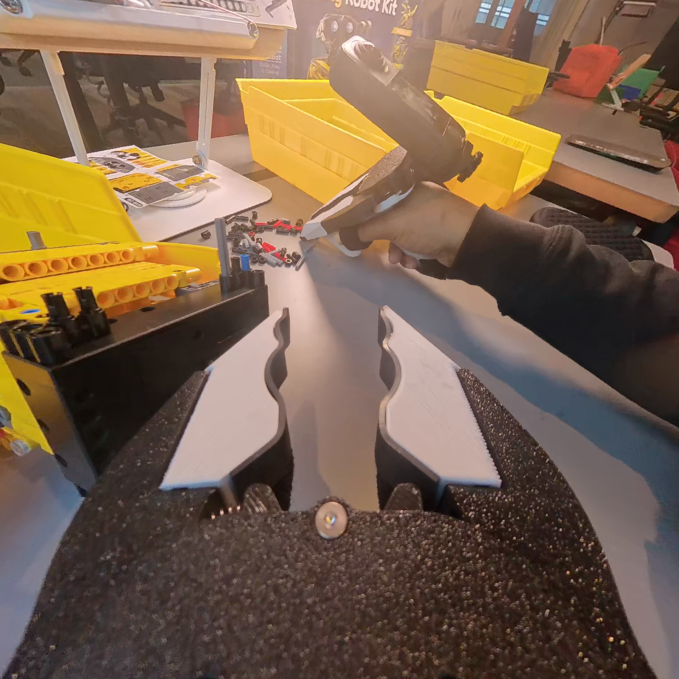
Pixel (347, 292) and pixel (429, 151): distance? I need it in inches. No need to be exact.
Approximately 6 inches.
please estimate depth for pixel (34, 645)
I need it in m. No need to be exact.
Approximately 0.04 metres.
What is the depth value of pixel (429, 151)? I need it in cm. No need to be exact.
Approximately 22 centimetres.
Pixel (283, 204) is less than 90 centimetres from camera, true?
Yes
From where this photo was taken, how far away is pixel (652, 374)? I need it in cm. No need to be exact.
Roughly 22 centimetres.
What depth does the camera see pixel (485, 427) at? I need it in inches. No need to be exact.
Looks like 3 inches.
